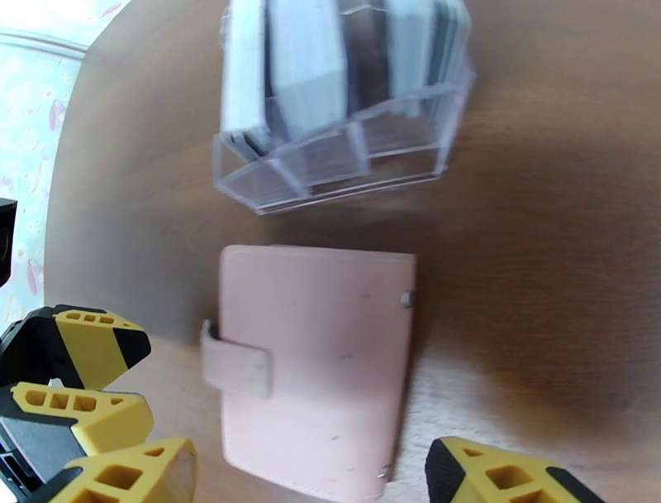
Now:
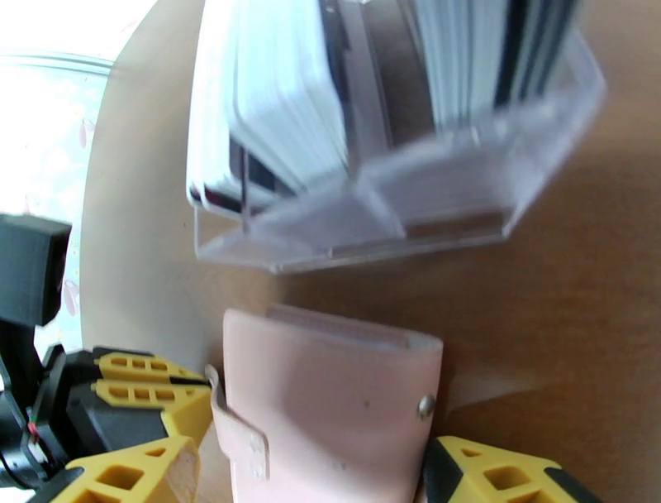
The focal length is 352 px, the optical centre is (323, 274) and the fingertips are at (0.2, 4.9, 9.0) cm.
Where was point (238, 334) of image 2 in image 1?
[241, 262]
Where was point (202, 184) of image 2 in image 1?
[241, 129]
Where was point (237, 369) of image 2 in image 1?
[238, 295]
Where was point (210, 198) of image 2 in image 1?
[246, 139]
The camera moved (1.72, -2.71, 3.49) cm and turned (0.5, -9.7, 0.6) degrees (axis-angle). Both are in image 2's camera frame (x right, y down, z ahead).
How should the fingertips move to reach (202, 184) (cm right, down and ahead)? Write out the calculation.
Match in image 1: (241, 129)
Lens distortion: small
Without the rotation = (241, 129) rotated by (-0.5, 9.7, -0.6) degrees = (301, 137)
Disparity in x = 301 - 202 = 99 px
Pixels from centre = 301 - 323 = -22 px
Depth = (focal length * move right - pixels from centre * move ahead) / disparity = (352 * 1.72 - (-22) * 3.49) / 99 = (605.44 - (-76.78)) / 99 = 682.22 / 99 = 6.9 cm
Right of the camera: about -2.6 cm
Down from the camera: about -1.9 cm
Offset = (right, down, depth) - fingertips = (-2.6, -1.9, 6.9) - (0.2, 4.9, 9.0) = (-2.8, -6.8, -2.1) cm
Between the fingers? no
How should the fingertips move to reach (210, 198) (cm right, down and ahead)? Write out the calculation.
Match in image 1: (246, 139)
Lens distortion: small
Without the rotation = (246, 139) rotated by (-0.5, 9.7, -0.6) degrees = (306, 146)
Disparity in x = 306 - 210 = 96 px
Pixels from centre = 306 - 323 = -17 px
Depth = (focal length * move right - pixels from centre * move ahead) / disparity = (352 * 1.72 - (-17) * 3.49) / 96 = (605.44 - (-59.33)) / 96 = 664.77 / 96 = 6.9 cm
Right of the camera: about -2.4 cm
Down from the camera: about -1.6 cm
Offset = (right, down, depth) - fingertips = (-2.4, -1.6, 6.9) - (0.2, 4.9, 9.0) = (-2.6, -6.5, -2.1) cm
Between the fingers? no
